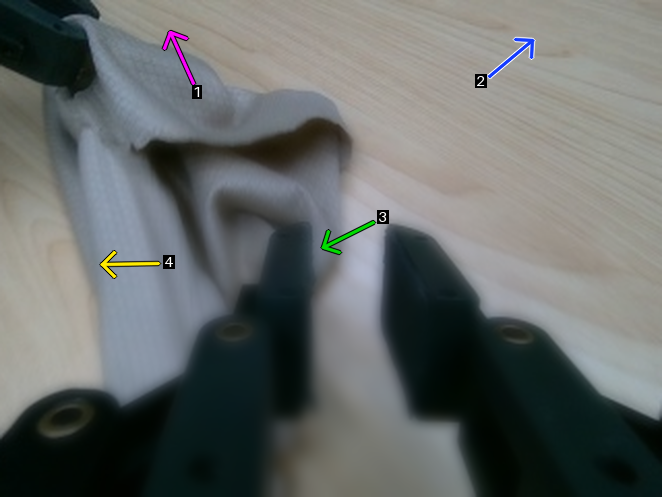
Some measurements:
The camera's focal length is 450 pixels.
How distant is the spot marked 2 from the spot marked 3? Approx. 15.8 cm.
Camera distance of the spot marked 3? Approx. 15.7 cm.
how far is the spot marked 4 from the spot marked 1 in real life Approx. 15.9 cm.
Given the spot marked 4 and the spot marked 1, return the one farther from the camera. The spot marked 1.
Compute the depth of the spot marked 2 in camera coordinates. Approx. 22.3 cm.
